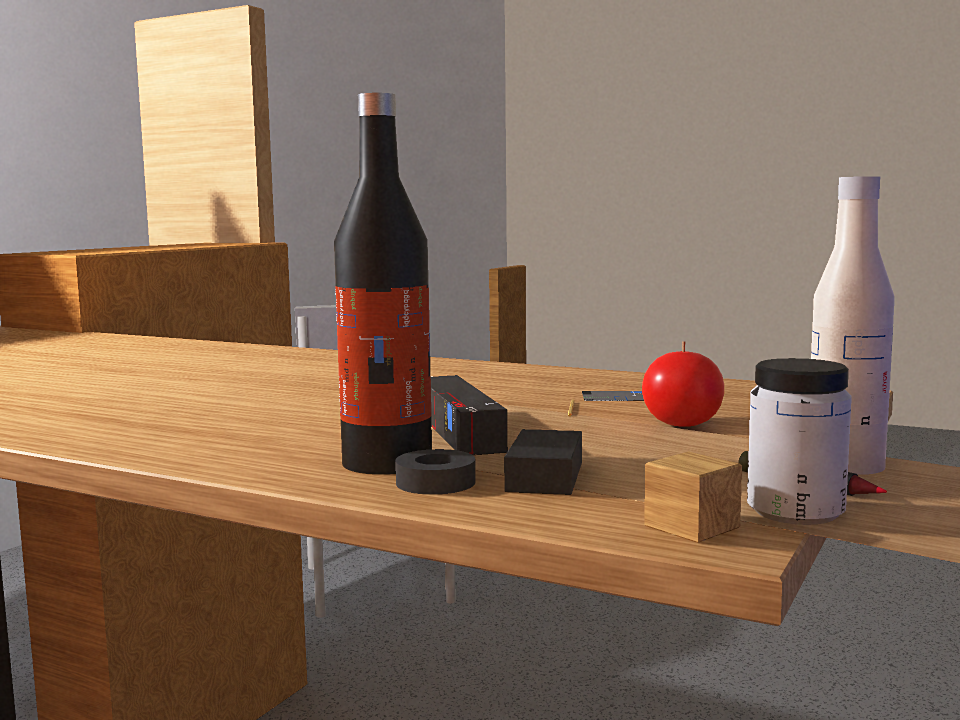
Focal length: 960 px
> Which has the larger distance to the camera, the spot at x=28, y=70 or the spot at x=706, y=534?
the spot at x=28, y=70
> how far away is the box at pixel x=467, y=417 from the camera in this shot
about 82.0 cm
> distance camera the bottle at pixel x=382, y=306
about 75.1 cm
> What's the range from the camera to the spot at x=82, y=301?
about 169.6 cm
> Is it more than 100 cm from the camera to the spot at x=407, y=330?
no
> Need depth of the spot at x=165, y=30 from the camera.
about 220.4 cm
